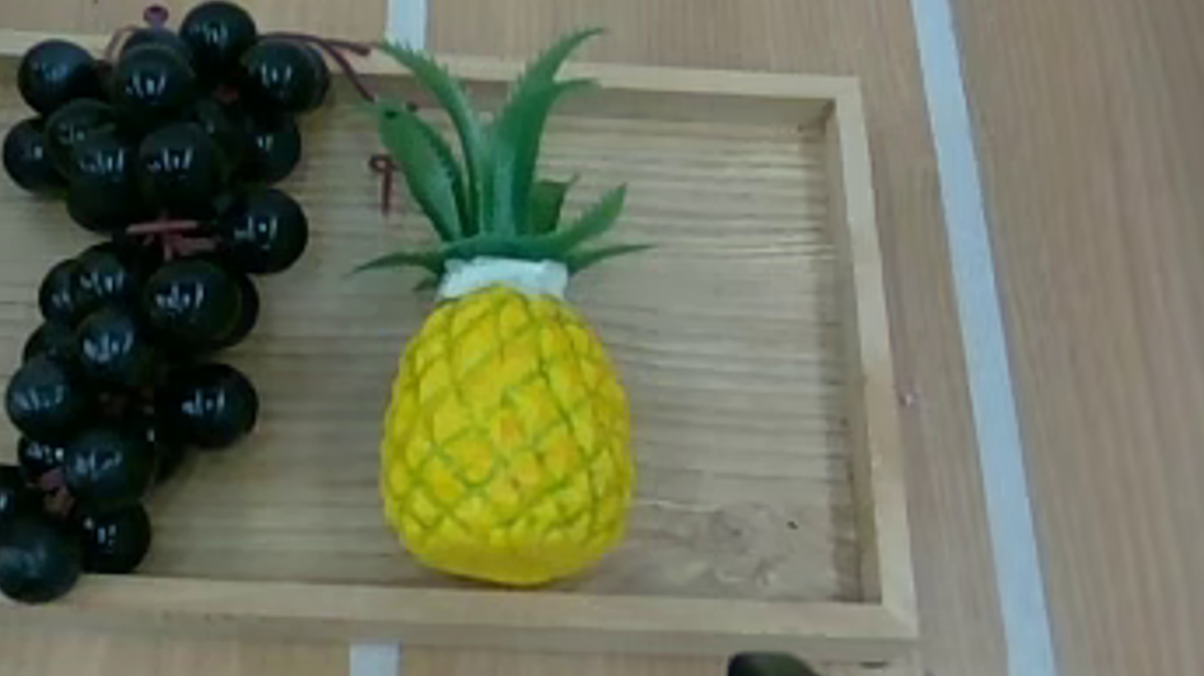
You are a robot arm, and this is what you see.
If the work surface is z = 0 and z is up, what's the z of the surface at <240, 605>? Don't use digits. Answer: two centimetres
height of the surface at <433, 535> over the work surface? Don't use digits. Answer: five centimetres
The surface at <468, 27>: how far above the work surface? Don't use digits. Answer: zero centimetres
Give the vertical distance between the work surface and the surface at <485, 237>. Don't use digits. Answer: six centimetres
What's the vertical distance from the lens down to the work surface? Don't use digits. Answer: thirty-four centimetres
